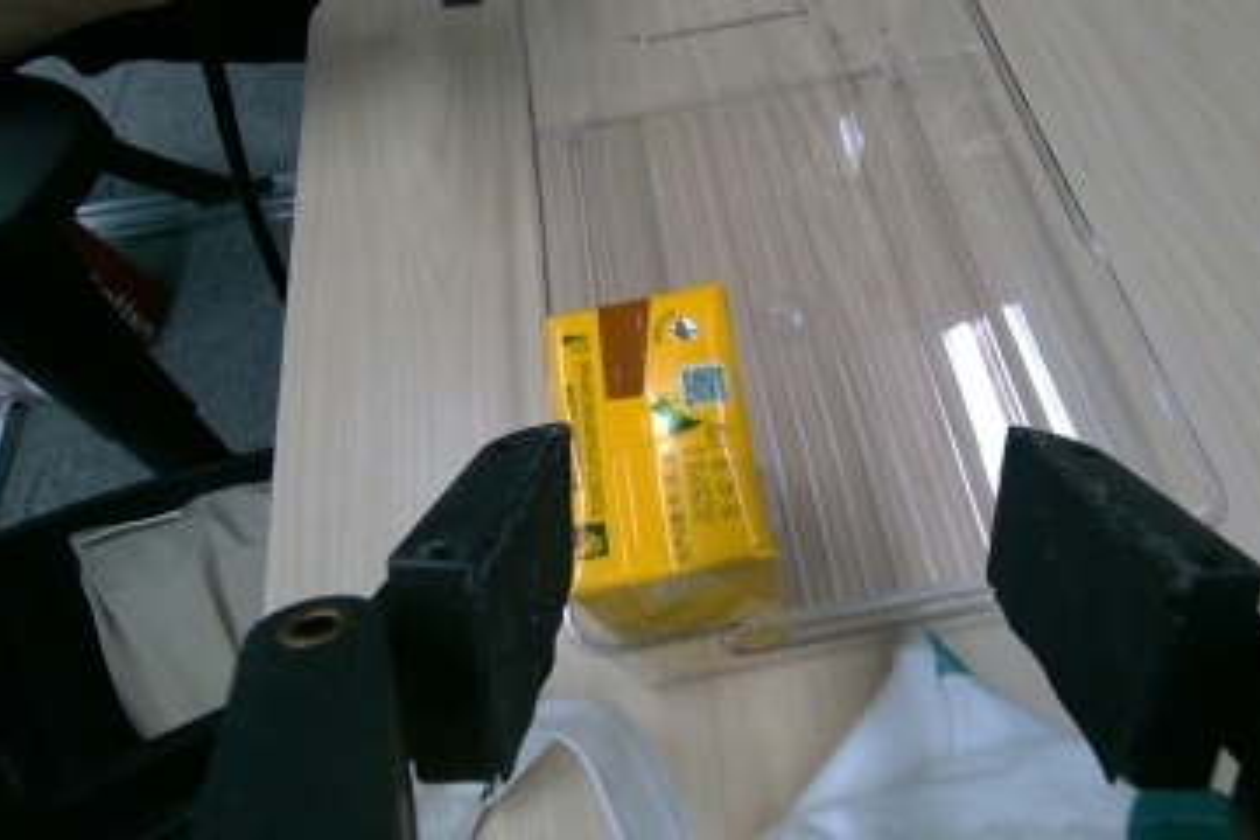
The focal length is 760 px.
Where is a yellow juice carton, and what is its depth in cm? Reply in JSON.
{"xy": [677, 551], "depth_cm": 14.3}
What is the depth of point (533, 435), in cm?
9.6
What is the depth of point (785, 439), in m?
0.275
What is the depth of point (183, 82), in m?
1.354
